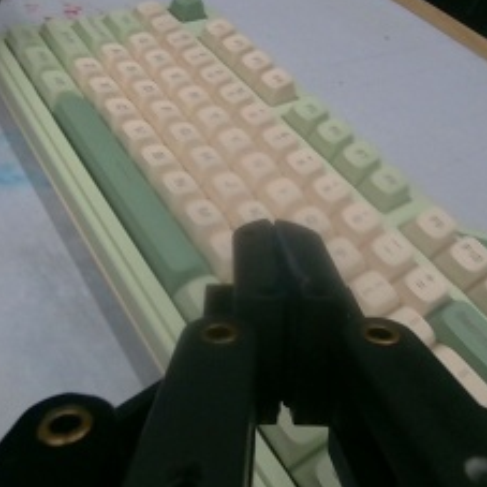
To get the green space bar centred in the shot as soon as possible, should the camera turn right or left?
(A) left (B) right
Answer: (A) left
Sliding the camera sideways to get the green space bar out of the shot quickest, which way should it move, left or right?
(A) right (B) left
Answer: (A) right
